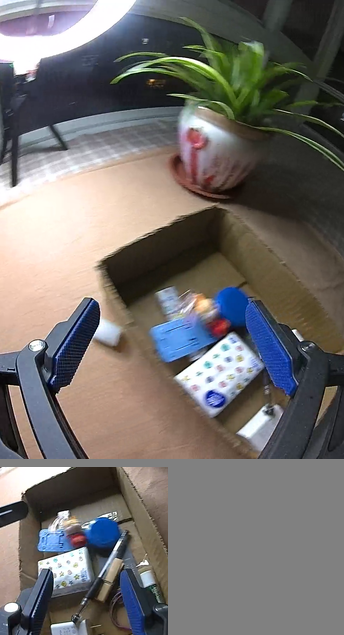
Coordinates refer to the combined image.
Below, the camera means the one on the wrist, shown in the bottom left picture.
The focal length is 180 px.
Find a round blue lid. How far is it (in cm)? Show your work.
Location: (104, 533)
Opposite edges: (89, 524), (116, 542)
Span in pixels = sqrt((116 - 89)^2 + (542 - 524)^2) = 32 px
Physical span: about 4.6 cm
Depth = focal length * physical span / span in pixels = 180 * 4.6 / 32 = 25.9 cm
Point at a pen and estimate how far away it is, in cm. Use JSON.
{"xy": [108, 567], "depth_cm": 23.1}
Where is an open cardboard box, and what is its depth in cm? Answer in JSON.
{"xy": [126, 488], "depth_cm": 26.2}
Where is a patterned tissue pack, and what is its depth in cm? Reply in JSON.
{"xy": [68, 569], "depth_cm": 22.9}
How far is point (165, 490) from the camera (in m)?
0.287
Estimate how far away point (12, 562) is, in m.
0.307
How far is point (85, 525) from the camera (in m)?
0.290
